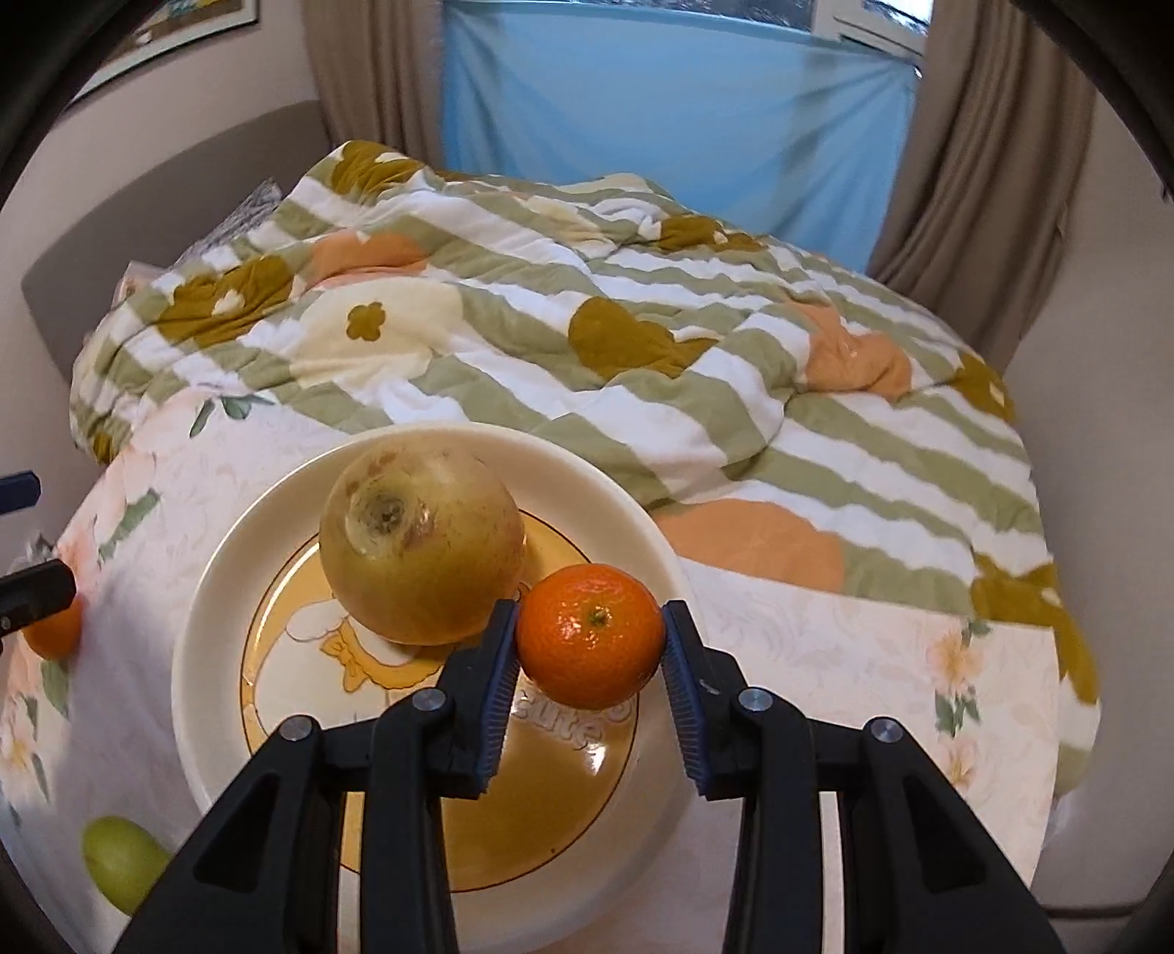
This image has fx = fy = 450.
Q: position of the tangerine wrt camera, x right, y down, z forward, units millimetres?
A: (0, 29, 94)
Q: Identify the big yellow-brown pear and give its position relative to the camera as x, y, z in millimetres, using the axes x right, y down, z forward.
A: (-46, 10, 120)
